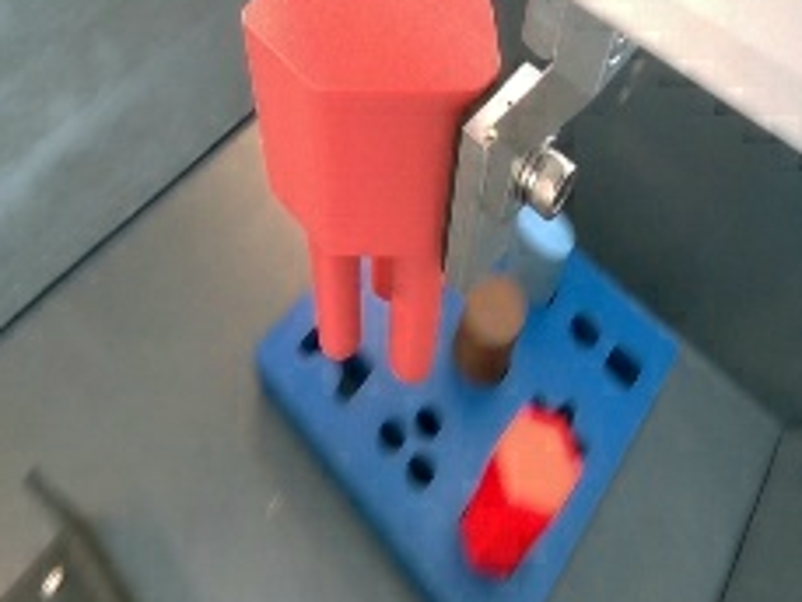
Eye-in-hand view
Q: how wide would u say the brown cylinder at (495, 313) is
1) 1.8 centimetres
2) 3.7 centimetres
A: 2
Q: How far off is the brown cylinder at (495, 313) from whoever took this picture?
1) 35.9 centimetres
2) 66.9 centimetres
3) 19.3 centimetres
A: 1
